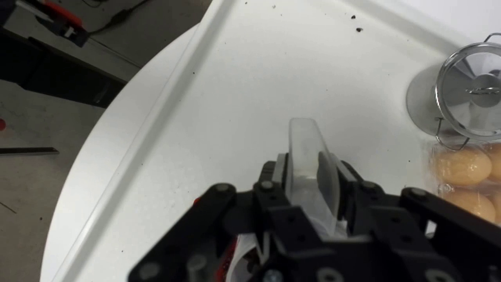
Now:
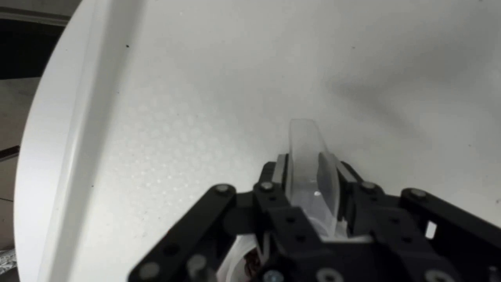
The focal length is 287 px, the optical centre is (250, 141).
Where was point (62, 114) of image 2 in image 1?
[135, 113]
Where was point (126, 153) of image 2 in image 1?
[177, 142]
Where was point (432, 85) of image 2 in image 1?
[370, 114]
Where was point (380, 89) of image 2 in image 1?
[343, 113]
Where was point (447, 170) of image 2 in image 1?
[381, 164]
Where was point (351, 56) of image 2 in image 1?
[327, 94]
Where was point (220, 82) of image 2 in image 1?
[250, 100]
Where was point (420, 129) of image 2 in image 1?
[365, 138]
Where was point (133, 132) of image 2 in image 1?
[186, 127]
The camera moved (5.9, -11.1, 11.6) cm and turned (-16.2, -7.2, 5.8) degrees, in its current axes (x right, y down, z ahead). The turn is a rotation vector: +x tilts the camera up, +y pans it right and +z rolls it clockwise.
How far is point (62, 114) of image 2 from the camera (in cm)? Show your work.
Same point in image 1: (135, 113)
Lens distortion: small
With the camera's turn undone = (135, 113) rotated by (16.2, 7.2, -5.8) degrees = (163, 40)
Disparity in x = 163 - 62 = 101 px
Pixels from centre = 163 - 250 = -87 px
Depth = (focal length * move right - pixels from centre * move ahead) / disparity = (287 * 5.9 - (-87) * 11.6) / 101 = (1693.3 - (-1009.2)) / 101 = 2702.5 / 101 = 26.8 cm
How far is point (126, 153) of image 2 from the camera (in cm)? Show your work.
Same point in image 1: (177, 142)
Lens distortion: small
With the camera's turn undone = (177, 142) rotated by (16.2, 7.2, -5.8) degrees = (209, 66)
Disparity in y = 66 - 153 = -87 px
Pixels from centre = 66 - 141 = -75 px
Depth = (focal length * move down - pixels from centre * move ahead) / disparity = (287 * (-11.1) - (-75) * 11.6) / (-87) = (-3185.7 - (-870)) / (-87) = -2315.7 / (-87) = 26.6 cm
